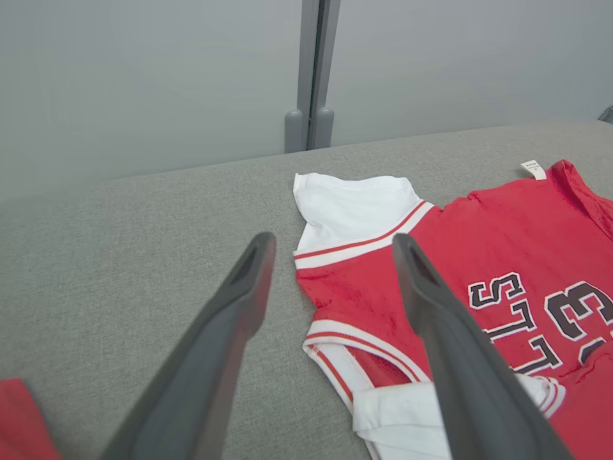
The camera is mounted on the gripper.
Distance of the point at x=111, y=318 relative to the point at x=273, y=138, in centimetres?
52.6 cm.
Find which of the point at x=460, y=85 and the point at x=538, y=304 lies farther from the camera.
The point at x=460, y=85.
What's the depth of the point at x=36, y=239 in this frame, in centimetres?
31.2 cm.
